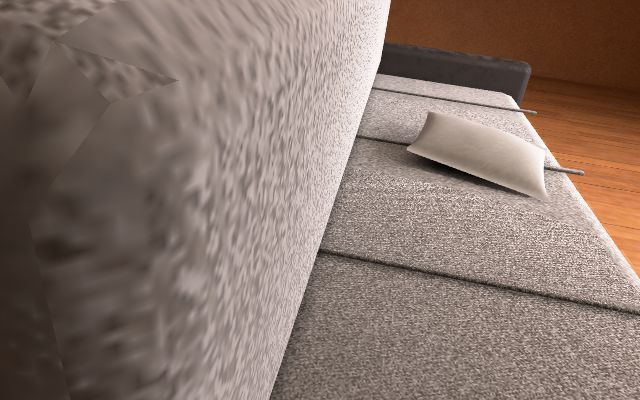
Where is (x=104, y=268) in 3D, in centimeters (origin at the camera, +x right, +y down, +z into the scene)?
(-9.8, 3.1, 20.8)

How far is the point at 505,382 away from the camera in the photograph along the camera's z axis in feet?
2.720

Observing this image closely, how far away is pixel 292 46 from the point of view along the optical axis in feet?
1.368

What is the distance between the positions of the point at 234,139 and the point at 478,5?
6052 mm

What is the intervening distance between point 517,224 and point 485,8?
5.005m

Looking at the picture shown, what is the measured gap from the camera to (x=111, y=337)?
0.748ft

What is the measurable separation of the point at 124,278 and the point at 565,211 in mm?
1523

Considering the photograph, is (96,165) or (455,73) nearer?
(96,165)

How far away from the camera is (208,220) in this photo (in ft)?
0.858

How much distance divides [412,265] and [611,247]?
0.656 m

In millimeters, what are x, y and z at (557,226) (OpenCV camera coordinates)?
(711, 79, 1368)

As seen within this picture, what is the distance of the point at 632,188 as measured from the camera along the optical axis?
2.905 meters

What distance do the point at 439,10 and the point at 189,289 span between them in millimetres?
6062

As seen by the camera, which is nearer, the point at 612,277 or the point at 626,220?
the point at 612,277

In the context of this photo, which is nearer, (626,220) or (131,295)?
(131,295)

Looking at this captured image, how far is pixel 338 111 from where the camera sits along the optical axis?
34.30 inches

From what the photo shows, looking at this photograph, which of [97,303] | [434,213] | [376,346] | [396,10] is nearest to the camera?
[97,303]

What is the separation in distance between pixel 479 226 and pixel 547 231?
0.677 ft

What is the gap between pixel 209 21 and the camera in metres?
0.278

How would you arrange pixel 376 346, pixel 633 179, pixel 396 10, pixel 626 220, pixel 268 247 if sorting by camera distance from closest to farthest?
1. pixel 268 247
2. pixel 376 346
3. pixel 626 220
4. pixel 633 179
5. pixel 396 10

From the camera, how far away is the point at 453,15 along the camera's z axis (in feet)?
18.424

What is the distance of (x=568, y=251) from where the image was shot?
4.100 feet

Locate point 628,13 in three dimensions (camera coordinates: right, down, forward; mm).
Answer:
(3566, -2155, 5279)
